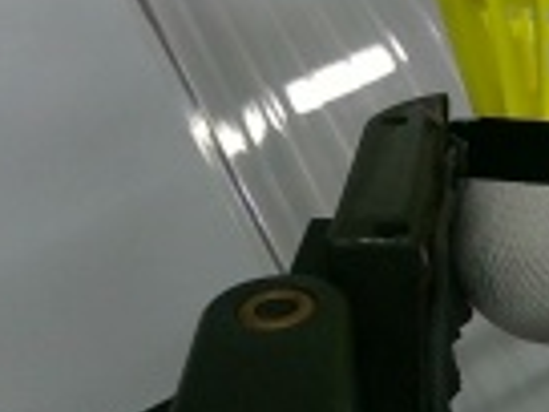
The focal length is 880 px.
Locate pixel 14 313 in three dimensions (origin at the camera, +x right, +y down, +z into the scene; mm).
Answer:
(-54, 22, 209)

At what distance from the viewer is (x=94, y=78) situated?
8.53 inches

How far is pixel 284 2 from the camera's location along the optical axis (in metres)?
0.213

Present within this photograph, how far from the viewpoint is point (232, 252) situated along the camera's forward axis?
0.204 metres

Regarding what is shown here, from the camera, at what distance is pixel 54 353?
0.675ft

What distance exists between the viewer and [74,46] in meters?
0.219

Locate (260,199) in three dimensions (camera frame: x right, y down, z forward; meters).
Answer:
(-0.002, -0.002, 0.205)

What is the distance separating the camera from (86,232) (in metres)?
0.210

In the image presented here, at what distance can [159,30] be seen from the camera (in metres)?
0.215

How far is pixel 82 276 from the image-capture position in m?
0.208

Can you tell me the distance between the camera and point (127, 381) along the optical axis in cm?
20.2

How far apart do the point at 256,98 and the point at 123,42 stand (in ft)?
0.114

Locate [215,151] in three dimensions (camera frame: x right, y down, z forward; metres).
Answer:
(-0.012, -0.013, 0.208)
